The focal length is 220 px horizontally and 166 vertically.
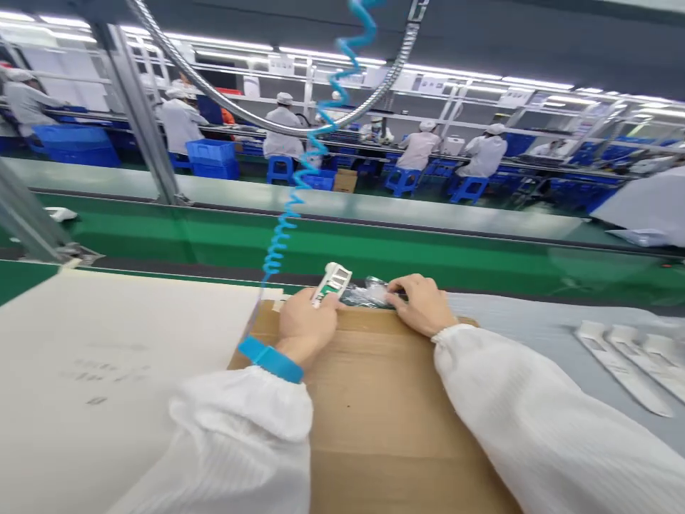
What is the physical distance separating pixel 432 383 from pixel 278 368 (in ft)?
0.641

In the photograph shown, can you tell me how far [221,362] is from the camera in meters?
0.263

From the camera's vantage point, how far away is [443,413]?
9.98 inches

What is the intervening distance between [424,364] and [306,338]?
17.7 cm

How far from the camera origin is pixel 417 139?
3027 millimetres

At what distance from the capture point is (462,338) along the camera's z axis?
0.893ft

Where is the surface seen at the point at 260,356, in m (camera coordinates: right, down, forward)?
(-0.080, 0.127, 0.209)

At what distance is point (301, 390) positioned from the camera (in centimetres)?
20.8

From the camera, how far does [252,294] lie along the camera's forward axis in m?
0.363

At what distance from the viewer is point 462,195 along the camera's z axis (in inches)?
142.29

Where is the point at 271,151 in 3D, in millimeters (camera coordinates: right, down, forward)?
(-1005, -1976, 3040)

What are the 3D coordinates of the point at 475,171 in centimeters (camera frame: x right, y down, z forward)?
(192.7, -166.6, 340.7)

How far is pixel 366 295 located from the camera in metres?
0.402

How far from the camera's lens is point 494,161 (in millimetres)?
3108
